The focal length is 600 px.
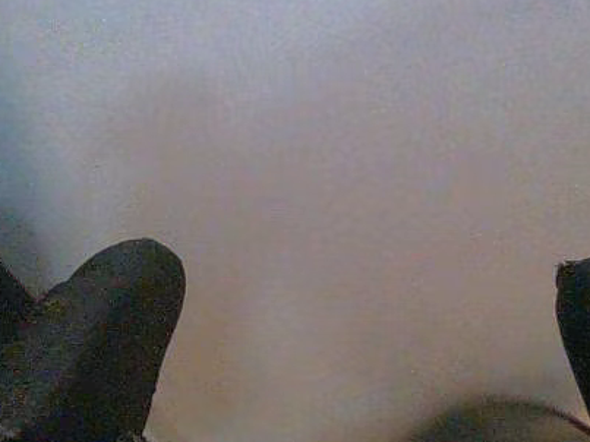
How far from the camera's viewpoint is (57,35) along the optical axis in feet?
0.927

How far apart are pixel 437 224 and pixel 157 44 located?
234mm

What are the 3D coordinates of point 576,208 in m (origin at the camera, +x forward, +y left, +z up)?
(0.432, -0.208, 0.009)

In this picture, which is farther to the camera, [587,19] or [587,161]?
[587,161]

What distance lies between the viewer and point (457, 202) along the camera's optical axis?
41.3 centimetres

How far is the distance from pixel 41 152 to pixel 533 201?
0.323 m

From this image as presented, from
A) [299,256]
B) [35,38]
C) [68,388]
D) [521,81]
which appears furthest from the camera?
[299,256]

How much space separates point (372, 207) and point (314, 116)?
92 millimetres

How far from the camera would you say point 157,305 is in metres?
0.090

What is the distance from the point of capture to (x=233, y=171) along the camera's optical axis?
0.363m

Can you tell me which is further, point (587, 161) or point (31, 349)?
point (587, 161)

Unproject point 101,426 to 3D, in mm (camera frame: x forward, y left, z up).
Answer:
(71, 23, -24)

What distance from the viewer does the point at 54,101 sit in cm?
30.8

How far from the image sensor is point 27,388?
0.063 metres

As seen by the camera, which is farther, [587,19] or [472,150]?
[472,150]

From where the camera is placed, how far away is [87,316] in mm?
74

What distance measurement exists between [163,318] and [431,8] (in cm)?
25.7

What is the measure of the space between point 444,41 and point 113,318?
0.283m

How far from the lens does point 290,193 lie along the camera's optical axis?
0.385m

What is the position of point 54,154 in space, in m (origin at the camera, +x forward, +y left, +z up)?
(0.332, 0.131, 0.036)

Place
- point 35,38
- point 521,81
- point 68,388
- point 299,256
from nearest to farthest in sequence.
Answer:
point 68,388 < point 35,38 < point 521,81 < point 299,256

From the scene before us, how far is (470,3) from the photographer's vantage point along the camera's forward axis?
30.1 cm

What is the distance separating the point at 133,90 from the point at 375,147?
0.144 m
